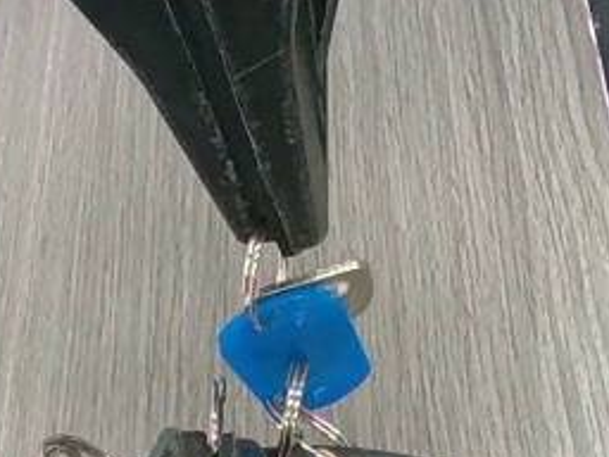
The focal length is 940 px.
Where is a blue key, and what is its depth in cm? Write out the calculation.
Pixel: (305, 324)
Edges: (241, 378), (352, 323)
Apparent span = √((352 - 241)² + (378 - 323)²) = 124 px
True span ≈ 2.0 cm
Distance = focal length × true span / apparent span = 940 × 2.0 / 124 = 15.2 cm
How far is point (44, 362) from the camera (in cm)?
30.7
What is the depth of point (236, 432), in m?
0.275
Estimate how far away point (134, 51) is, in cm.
11.1
